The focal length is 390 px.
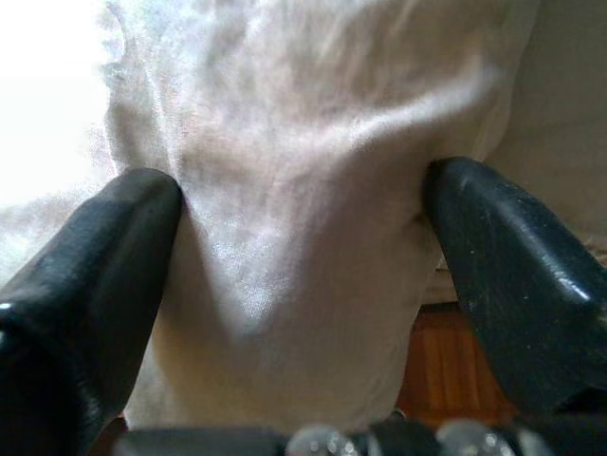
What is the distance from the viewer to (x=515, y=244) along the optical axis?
6.4 cm

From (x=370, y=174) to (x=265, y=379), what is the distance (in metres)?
0.055

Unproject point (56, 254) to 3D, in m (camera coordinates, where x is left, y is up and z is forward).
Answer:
(0.038, -0.005, 0.058)

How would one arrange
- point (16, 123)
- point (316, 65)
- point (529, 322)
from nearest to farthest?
point (529, 322), point (316, 65), point (16, 123)

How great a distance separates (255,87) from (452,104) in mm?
46

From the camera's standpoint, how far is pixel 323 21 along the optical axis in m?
0.081

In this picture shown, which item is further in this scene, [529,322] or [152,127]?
[152,127]

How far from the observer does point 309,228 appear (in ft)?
0.275

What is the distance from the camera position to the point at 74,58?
100 mm

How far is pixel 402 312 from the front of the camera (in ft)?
0.349

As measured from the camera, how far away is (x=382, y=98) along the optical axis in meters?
0.085

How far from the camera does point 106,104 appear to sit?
9.4 cm

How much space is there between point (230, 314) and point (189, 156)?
3.8cm

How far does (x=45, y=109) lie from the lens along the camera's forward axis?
10.4 cm

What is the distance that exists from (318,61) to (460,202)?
4.3cm

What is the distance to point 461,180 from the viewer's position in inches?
3.18

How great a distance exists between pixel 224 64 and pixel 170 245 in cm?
4.3

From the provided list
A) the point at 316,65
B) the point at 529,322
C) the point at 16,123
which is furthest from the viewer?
the point at 16,123

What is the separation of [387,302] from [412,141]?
0.142 feet

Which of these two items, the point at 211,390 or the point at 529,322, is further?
the point at 211,390

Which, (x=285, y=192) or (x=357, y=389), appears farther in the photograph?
(x=357, y=389)

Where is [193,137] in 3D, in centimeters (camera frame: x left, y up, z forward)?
(2.5, 1.9, 8.6)

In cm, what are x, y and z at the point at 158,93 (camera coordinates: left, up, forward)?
(3.4, 3.0, 8.9)
